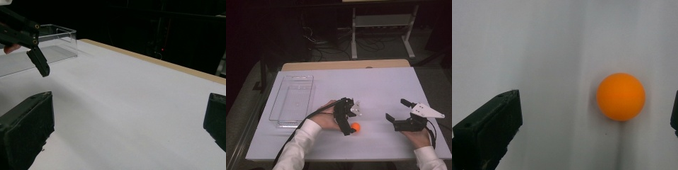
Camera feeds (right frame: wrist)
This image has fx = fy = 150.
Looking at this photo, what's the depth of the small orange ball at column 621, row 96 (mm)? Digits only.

117

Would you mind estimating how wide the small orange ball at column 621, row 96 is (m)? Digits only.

0.039

